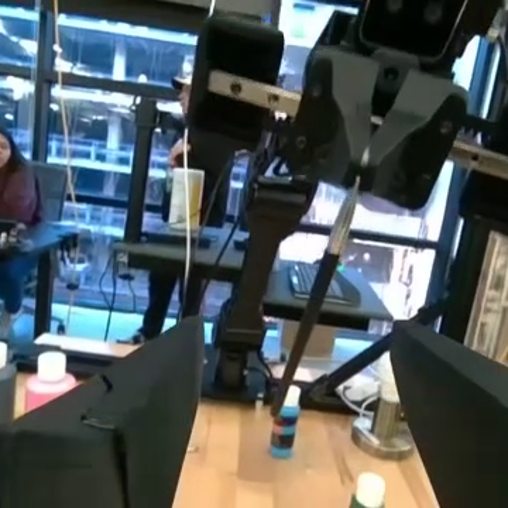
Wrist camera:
- The pink bottle left of the gripper?
- Yes.
- How much further along its pointing direction must the tool tip go to reach the level of the pink bottle?
- 0.307 m.
- What up/down adjustment of the end effector, in its own frame, centers it on the pink bottle?
- 0.234 m down.
